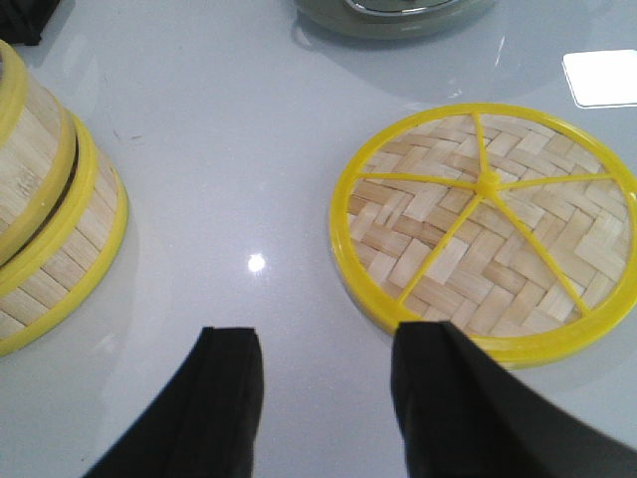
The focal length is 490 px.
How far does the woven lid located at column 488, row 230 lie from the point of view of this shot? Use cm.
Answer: 32.3
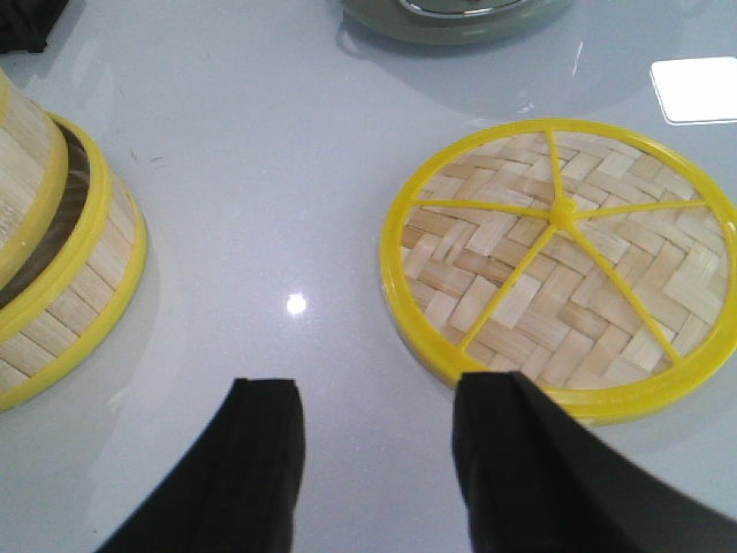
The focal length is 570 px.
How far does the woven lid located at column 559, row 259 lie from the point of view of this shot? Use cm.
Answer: 32.5
